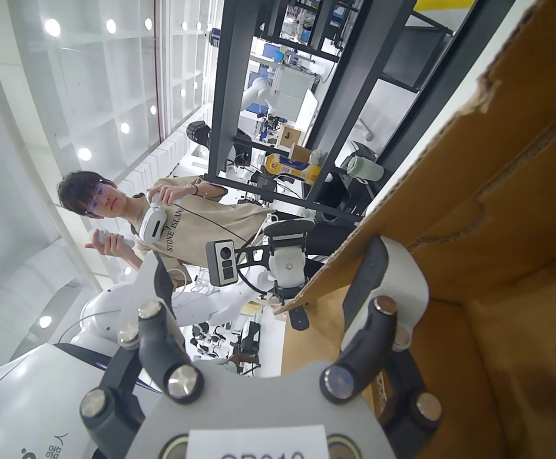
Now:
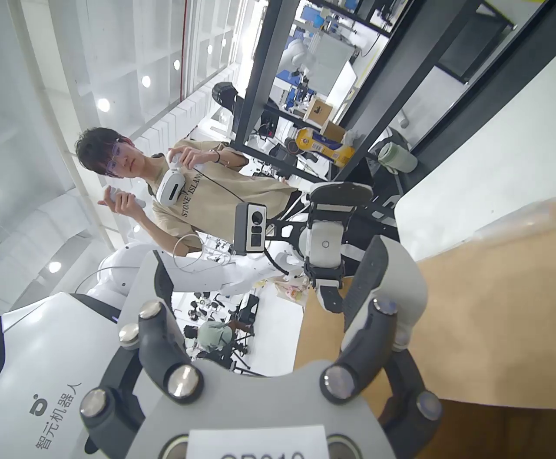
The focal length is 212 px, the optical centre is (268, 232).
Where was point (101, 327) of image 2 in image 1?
[87, 375]
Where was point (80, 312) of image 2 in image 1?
[62, 363]
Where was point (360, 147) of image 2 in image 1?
[324, 164]
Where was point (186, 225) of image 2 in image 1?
[173, 259]
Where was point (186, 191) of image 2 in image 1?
[168, 227]
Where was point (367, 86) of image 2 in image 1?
[325, 108]
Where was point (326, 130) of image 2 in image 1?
[294, 153]
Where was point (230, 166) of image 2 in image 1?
[208, 197]
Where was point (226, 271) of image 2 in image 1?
[211, 300]
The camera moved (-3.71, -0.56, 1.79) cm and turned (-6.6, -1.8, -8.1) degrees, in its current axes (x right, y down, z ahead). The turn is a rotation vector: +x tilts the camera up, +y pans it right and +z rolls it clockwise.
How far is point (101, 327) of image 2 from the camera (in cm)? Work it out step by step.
Match in image 1: (87, 375)
Lens distortion: too large to triangulate
Estimated depth ≈ 31.1 cm
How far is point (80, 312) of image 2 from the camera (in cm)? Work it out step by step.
Match in image 1: (62, 363)
Lens distortion: too large to triangulate
Estimated depth ≈ 31.5 cm
